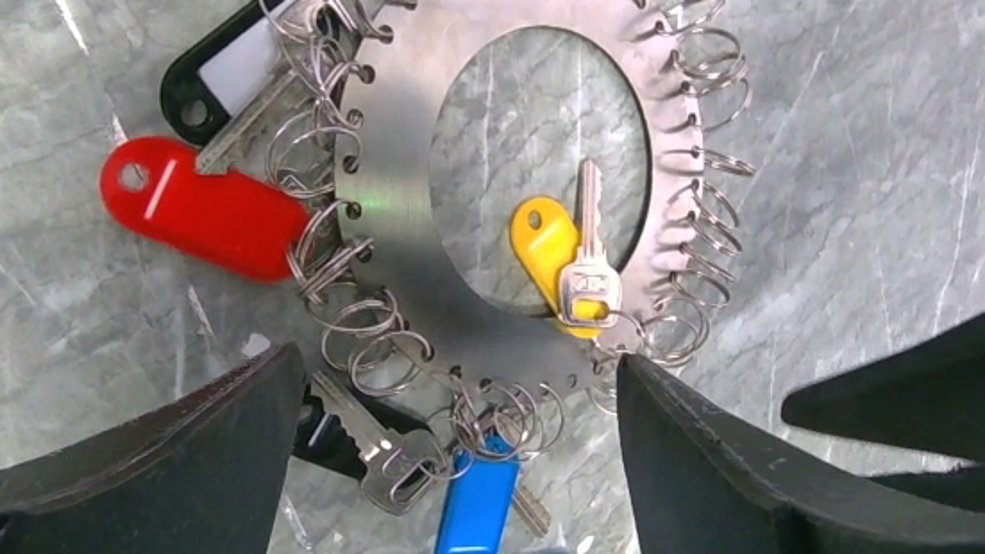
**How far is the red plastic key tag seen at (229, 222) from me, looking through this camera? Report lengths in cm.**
16.0 centimeters.

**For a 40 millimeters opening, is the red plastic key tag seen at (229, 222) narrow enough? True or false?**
True.

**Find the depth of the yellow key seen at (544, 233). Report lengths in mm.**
213 millimeters.

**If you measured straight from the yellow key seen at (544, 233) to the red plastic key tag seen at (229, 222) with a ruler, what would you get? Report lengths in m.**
0.093 meters.

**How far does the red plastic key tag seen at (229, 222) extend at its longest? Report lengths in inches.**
1.7 inches.

